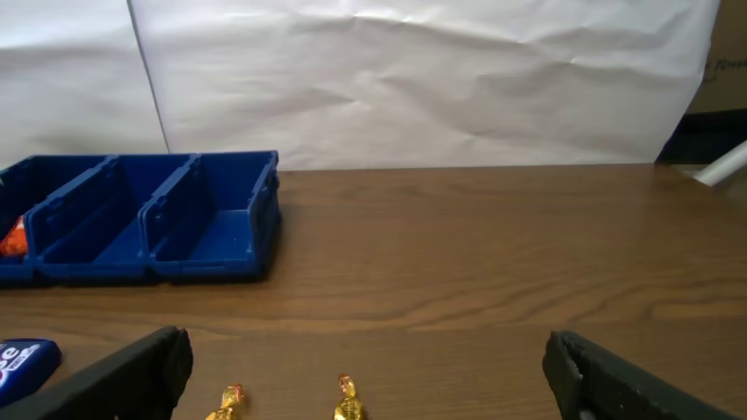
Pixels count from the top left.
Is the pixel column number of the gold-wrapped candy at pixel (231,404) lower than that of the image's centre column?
Yes.

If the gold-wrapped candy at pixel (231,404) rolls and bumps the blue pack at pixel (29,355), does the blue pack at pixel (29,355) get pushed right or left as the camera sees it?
Left.

